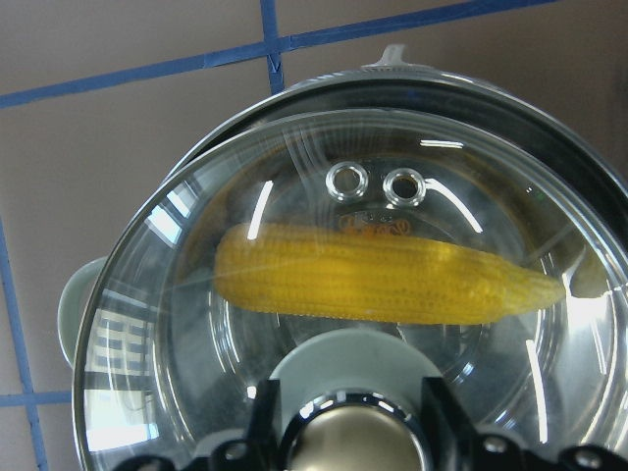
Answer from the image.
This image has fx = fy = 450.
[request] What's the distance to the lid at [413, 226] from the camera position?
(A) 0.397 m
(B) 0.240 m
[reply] B
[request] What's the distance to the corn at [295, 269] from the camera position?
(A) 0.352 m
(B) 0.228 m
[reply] B
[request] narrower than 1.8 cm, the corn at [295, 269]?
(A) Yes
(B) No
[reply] B
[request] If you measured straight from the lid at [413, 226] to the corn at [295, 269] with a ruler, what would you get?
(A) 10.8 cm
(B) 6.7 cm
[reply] B
